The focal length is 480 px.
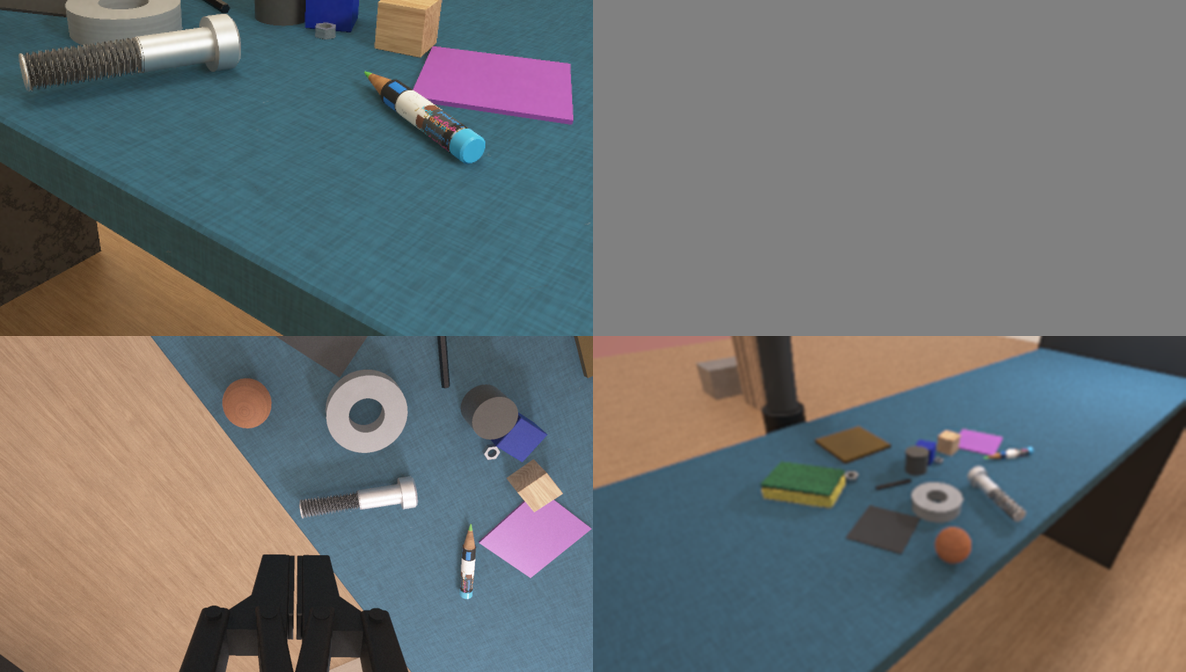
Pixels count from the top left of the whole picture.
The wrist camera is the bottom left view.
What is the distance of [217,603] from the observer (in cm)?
156.0

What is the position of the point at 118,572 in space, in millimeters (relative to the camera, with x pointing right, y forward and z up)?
(-561, 1500, -215)

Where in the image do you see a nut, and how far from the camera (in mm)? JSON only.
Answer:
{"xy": [492, 455], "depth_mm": 457}

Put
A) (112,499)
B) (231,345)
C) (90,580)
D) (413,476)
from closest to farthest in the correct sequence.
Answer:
1. (231,345)
2. (413,476)
3. (112,499)
4. (90,580)

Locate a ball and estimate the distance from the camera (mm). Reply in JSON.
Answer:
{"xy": [247, 403], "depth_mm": 396}

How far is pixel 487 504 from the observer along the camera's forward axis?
489mm

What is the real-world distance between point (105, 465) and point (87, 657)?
795 mm

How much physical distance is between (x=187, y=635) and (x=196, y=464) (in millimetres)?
660

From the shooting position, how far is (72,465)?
1.310 meters

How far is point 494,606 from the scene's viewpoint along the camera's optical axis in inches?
22.02

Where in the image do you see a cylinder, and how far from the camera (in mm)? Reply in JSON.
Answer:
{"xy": [489, 412], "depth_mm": 402}

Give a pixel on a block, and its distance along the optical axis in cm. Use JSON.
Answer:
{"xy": [521, 438], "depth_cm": 41.8}

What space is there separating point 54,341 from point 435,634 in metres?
1.085

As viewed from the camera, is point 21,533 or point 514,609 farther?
point 21,533

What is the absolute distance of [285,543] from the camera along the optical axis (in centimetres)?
143.4

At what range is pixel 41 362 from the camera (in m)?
1.168

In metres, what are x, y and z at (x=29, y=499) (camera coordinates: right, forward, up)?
(-0.768, 1.369, 0.013)

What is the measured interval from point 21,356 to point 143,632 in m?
0.936

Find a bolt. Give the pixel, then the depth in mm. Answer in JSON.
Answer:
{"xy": [365, 499], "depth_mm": 461}

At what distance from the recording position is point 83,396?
3.968ft

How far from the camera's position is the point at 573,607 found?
1.832 feet

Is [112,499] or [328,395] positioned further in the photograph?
[112,499]
